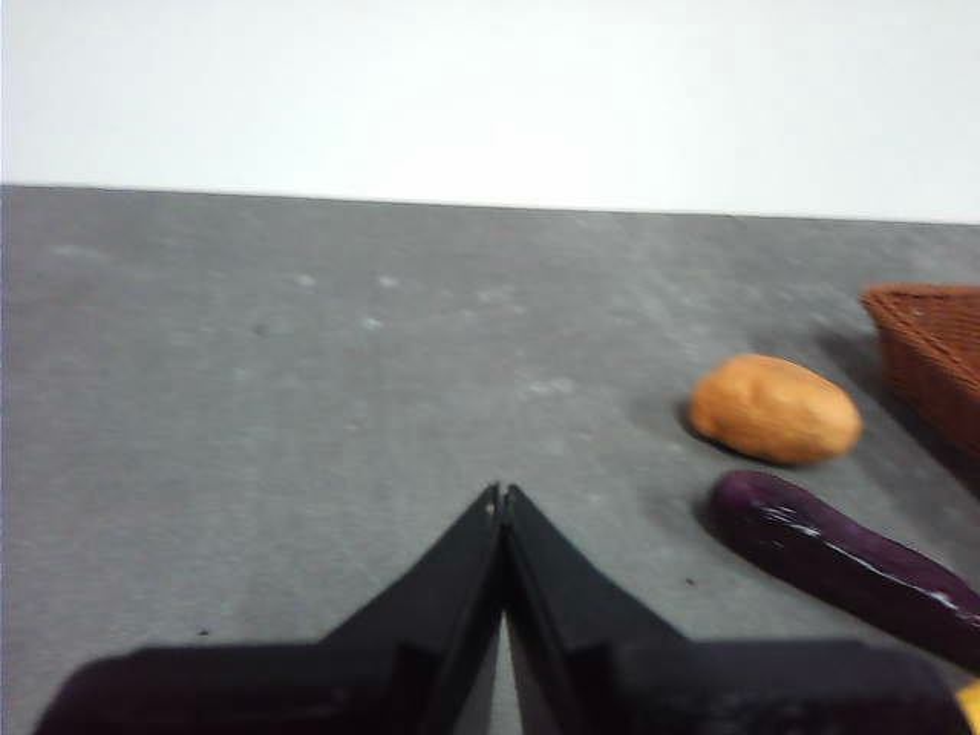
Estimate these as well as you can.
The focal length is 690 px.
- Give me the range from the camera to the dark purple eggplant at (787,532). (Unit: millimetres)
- approx. 331 millimetres
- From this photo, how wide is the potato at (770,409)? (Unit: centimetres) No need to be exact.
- approx. 6 centimetres
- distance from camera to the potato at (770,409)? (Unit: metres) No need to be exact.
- approx. 0.40 metres
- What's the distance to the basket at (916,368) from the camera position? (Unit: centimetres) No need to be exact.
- approx. 45 centimetres
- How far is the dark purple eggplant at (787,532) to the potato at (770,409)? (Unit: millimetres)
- approx. 86 millimetres
